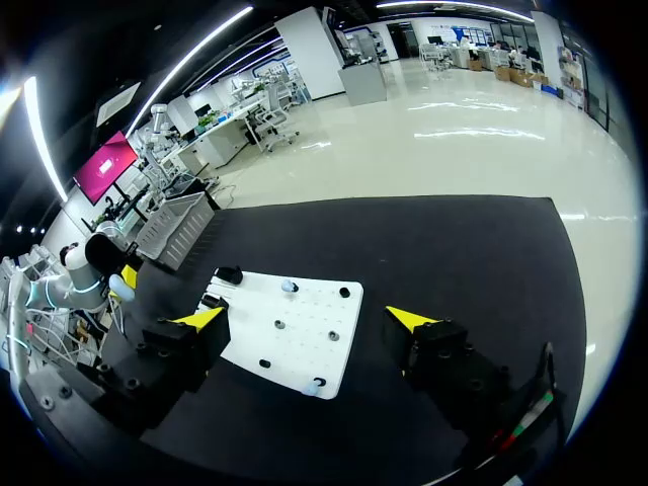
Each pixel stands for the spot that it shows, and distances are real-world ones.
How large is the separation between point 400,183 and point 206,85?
6364 mm

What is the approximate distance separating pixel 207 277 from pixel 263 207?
22.1 cm

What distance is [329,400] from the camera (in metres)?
0.193

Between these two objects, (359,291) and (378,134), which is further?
(378,134)

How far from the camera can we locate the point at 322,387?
0.675 feet

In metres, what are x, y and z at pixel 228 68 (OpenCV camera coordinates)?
(-2.384, -4.810, 4.353)

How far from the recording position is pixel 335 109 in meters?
3.565

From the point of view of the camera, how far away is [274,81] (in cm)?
394.9

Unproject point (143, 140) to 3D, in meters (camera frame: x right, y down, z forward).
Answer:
(-2.270, -1.300, 1.993)

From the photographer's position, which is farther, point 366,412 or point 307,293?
point 307,293

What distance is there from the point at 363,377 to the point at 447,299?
0.450 feet

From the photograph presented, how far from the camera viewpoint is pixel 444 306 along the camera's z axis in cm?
21.6

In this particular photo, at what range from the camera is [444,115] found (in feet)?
6.722

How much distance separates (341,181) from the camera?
1864mm

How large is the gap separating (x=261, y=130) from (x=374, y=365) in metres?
3.352

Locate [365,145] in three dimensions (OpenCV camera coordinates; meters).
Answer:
(0.589, -1.015, 2.180)

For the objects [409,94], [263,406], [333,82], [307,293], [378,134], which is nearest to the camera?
[263,406]

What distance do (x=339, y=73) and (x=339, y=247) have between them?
151.42 inches

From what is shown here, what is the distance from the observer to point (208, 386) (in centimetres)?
24.7

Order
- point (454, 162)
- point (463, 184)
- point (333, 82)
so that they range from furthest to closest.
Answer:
point (333, 82) → point (454, 162) → point (463, 184)

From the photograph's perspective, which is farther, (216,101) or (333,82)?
(216,101)

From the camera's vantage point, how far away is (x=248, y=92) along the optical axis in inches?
151.49

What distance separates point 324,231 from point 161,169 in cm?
315.9
